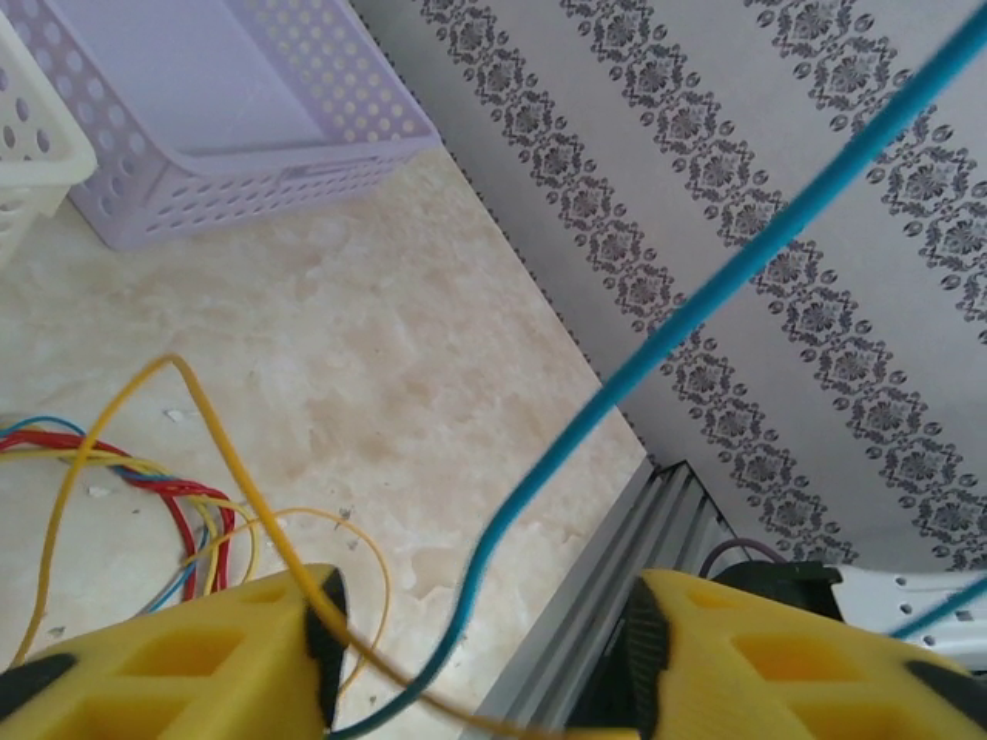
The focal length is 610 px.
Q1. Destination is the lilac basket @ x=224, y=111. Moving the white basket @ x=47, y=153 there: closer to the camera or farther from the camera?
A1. farther

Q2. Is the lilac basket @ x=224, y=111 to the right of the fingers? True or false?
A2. false

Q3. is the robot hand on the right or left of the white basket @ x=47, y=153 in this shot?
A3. right

